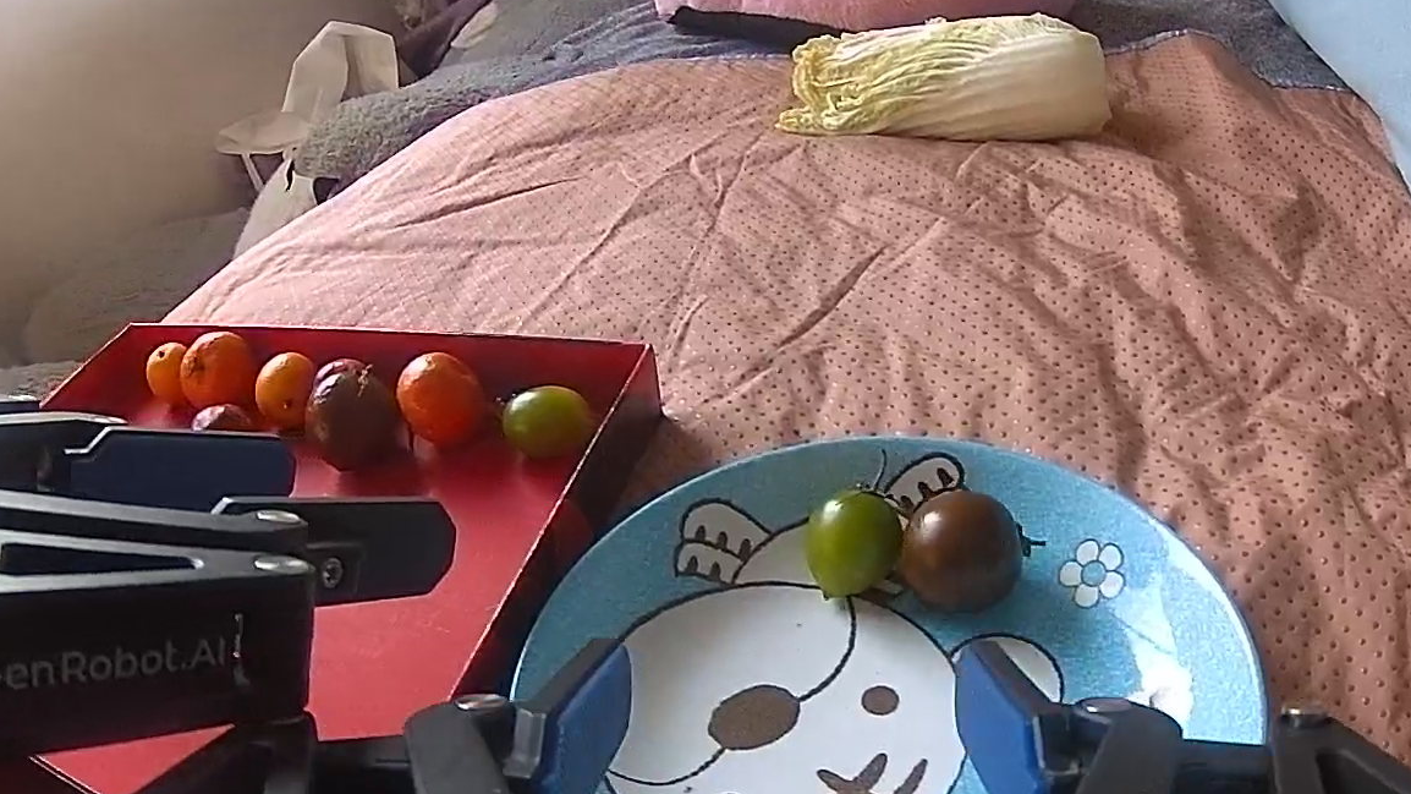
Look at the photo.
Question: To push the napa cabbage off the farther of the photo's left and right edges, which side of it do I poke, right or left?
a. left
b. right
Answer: b. right

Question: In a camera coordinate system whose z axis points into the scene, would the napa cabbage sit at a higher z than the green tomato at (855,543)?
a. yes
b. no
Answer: a. yes

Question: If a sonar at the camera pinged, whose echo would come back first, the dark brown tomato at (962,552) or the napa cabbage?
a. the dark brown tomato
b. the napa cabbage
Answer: a. the dark brown tomato

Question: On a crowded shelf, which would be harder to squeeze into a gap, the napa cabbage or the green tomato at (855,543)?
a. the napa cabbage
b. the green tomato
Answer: a. the napa cabbage

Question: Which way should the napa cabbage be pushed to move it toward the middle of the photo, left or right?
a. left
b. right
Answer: a. left

